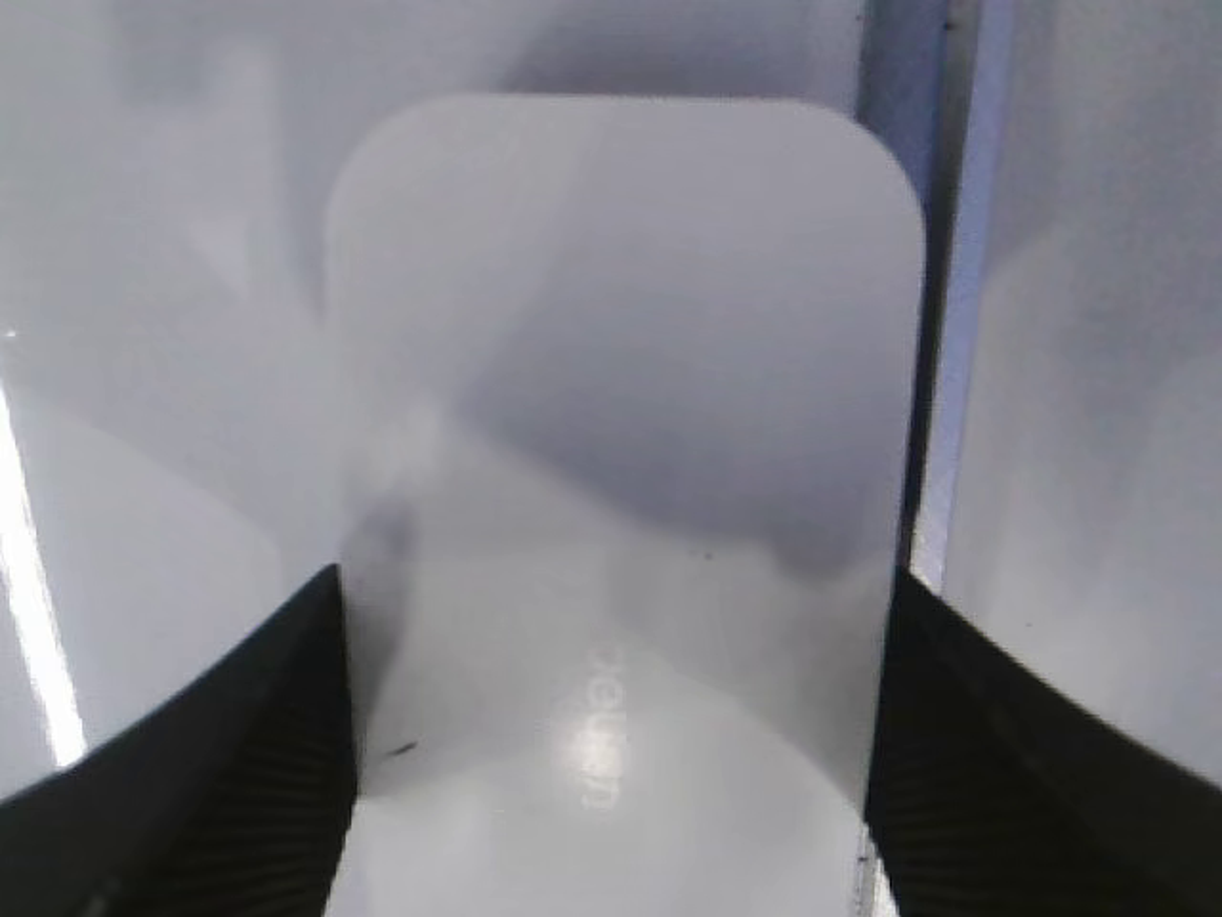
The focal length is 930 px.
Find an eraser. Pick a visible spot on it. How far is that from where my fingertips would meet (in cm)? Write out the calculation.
Where the fingertips would meet: at (606, 620), depth ≈ 12.1 cm
Eraser: at (621, 440), depth ≈ 9.7 cm
Forward = object depth - fingertip depth = 9.7 - 12.1 = -2.4 cm
Right of the fingertips ≈ 0.2 cm
Down from the fingertips ≈ -2.4 cm
Total distance = sqrt(forward^2 + right^2 + down^2) = sqrt((-2.4)^2 + 0.2^2 + (-2.4)^2) = 3.4 cm
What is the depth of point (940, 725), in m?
0.09
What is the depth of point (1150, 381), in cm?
13.8
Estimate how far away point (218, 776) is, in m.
0.07
